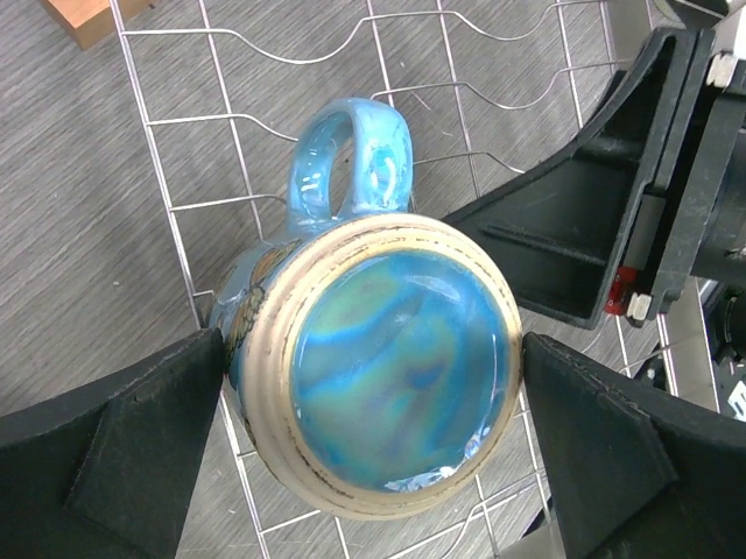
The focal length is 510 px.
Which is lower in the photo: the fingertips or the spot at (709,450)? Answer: the spot at (709,450)
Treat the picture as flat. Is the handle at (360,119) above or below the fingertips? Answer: above
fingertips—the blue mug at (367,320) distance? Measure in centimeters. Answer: about 2.2 cm
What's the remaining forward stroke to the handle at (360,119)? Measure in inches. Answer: about 1.9 in
